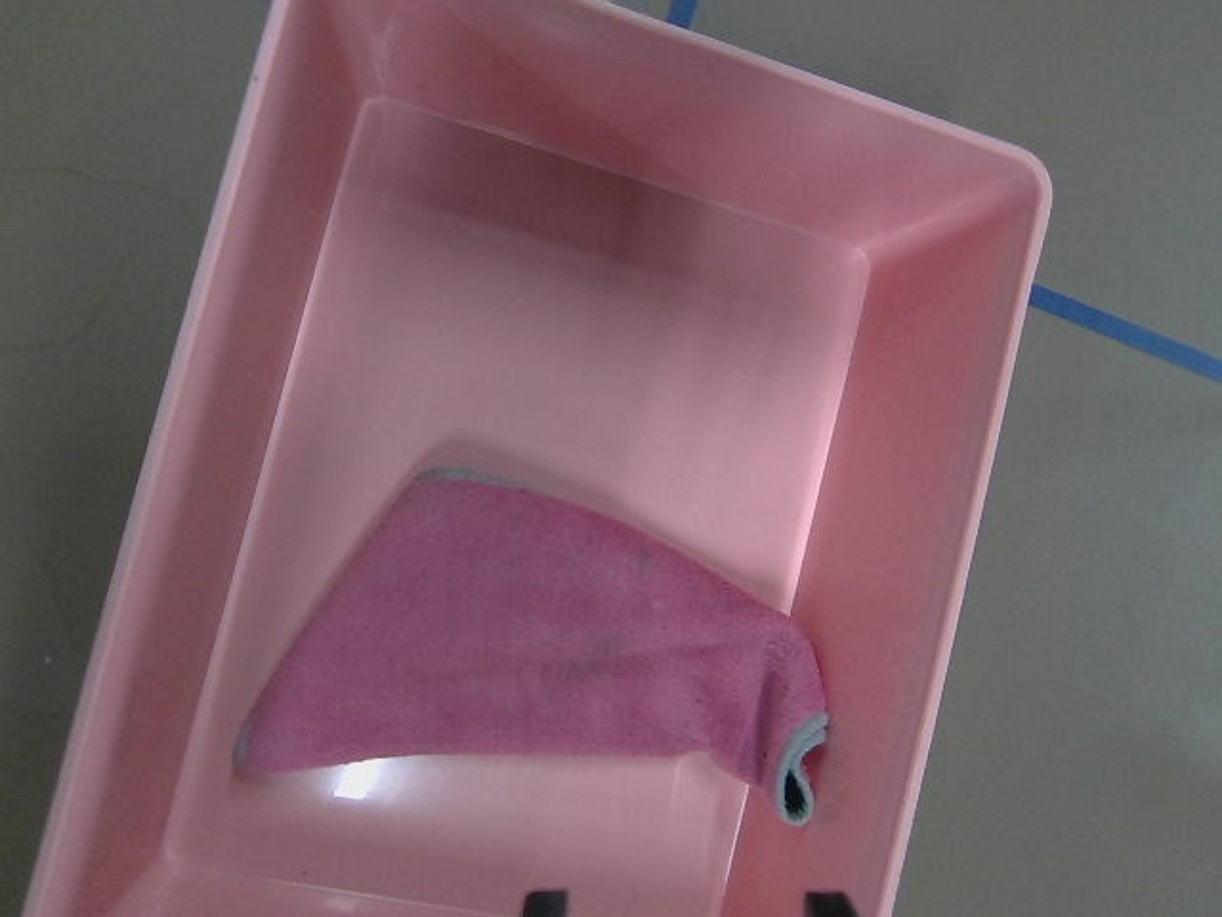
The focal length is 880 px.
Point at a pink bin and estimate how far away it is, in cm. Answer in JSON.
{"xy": [921, 478], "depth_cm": 31.3}
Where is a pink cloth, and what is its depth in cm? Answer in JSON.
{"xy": [533, 660], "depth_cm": 34.0}
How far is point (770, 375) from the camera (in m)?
0.375
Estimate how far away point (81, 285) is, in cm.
32.8
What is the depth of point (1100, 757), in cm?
40.8
